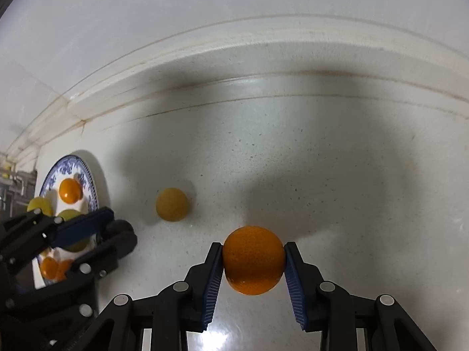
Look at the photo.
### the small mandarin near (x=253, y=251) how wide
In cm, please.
3.4

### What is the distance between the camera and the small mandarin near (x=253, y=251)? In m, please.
0.103

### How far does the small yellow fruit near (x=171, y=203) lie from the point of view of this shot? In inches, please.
5.7

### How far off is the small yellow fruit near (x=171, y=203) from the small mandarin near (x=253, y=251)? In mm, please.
78

